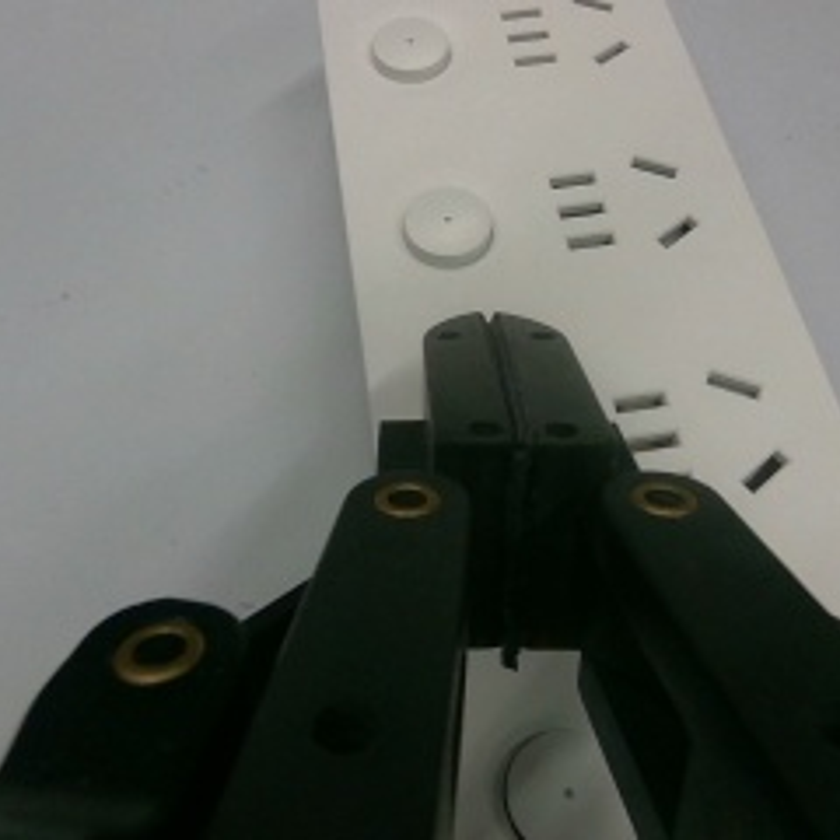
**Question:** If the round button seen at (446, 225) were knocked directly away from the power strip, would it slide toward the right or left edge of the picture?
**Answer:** left

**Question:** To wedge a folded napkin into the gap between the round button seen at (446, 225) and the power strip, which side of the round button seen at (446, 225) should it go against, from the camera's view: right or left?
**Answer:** right

